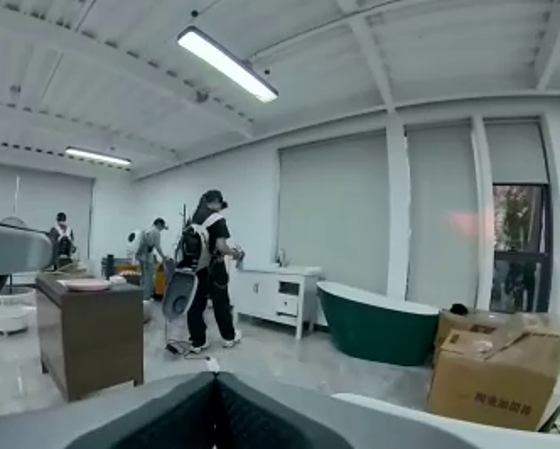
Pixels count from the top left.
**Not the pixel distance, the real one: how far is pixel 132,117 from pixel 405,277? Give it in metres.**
Roughly 4.16 meters.

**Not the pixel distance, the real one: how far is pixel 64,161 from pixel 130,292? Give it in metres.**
Roughly 4.41 meters.

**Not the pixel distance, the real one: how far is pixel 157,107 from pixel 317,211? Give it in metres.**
Roughly 2.60 meters.

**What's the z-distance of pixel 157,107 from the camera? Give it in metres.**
3.04 meters, roughly.

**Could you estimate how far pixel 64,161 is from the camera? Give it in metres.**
Roughly 3.71 meters.

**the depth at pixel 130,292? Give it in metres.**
Around 1.17 meters.

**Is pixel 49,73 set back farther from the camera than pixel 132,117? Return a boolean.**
False

